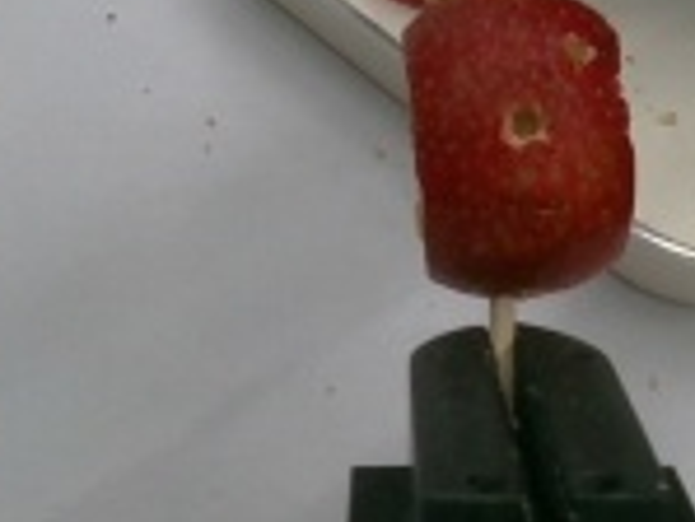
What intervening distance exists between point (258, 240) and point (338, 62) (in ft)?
0.153

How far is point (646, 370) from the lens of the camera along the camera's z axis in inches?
6.22

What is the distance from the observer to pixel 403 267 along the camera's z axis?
6.63 inches

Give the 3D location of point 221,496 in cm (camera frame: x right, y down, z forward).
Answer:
(-1.8, 3.3, 14.1)

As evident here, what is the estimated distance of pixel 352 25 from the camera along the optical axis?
0.182 metres

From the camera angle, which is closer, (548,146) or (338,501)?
(548,146)

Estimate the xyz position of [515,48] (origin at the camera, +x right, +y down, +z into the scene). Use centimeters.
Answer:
(1.3, -1.6, 8.0)

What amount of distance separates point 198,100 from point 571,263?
0.398ft

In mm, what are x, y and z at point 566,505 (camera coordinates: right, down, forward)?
(16, 17, 70)

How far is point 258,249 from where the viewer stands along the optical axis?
169 millimetres

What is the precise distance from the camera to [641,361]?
159 millimetres

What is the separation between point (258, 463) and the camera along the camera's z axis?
14.4 cm

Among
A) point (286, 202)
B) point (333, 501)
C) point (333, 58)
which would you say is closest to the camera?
point (333, 501)

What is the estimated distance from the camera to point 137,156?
18.1 centimetres

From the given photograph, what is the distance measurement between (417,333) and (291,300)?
0.068ft

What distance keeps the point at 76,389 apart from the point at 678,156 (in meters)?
0.113

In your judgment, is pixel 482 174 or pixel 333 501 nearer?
pixel 482 174

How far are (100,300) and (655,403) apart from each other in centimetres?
8.8

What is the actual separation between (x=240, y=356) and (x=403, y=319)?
0.088ft

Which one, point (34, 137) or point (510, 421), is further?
point (34, 137)

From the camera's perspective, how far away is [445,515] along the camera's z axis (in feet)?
0.238

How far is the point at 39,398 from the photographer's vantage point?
0.149 m

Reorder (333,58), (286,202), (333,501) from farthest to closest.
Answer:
(333,58), (286,202), (333,501)
